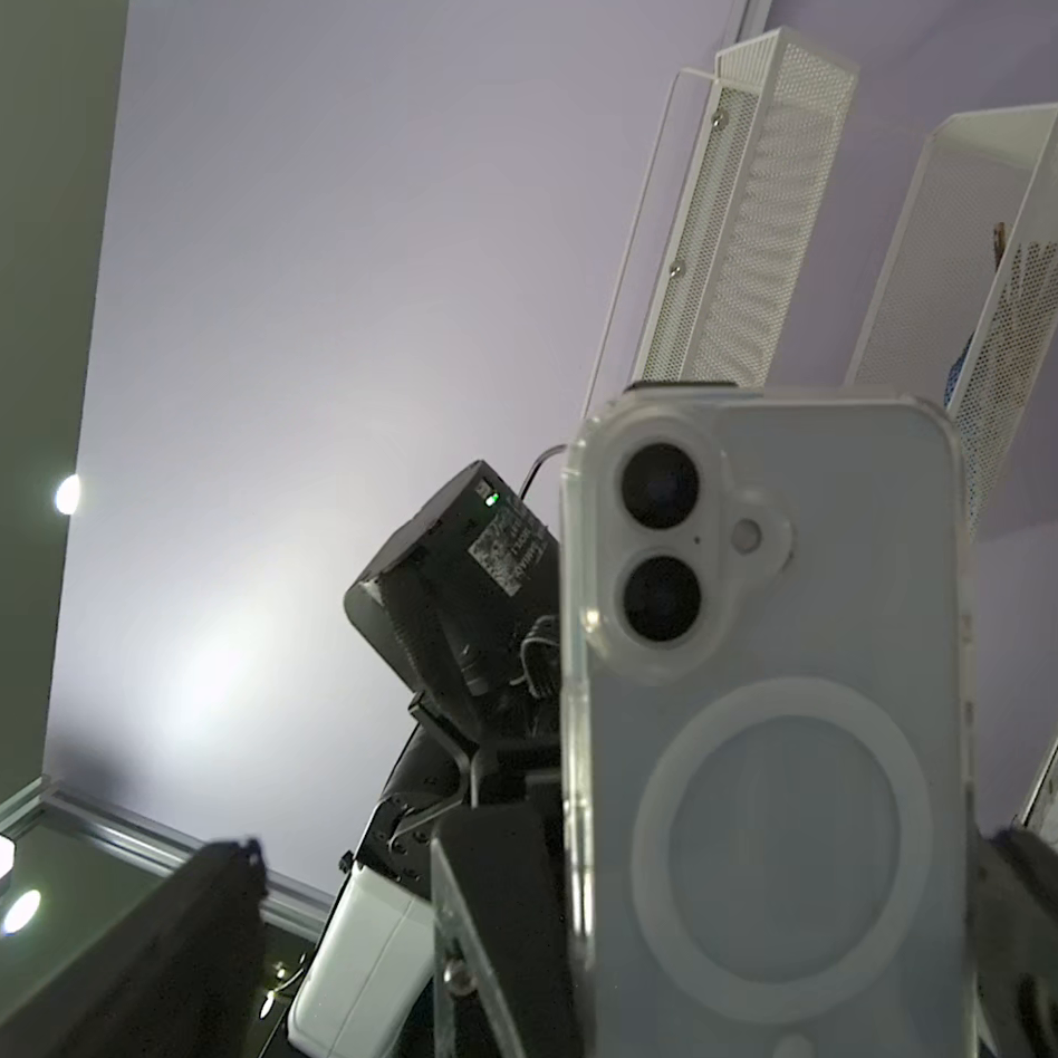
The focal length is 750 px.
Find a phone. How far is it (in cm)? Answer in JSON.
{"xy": [767, 627], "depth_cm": 9.3}
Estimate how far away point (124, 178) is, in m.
0.723
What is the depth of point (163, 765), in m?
0.835
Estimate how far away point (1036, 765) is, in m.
0.667
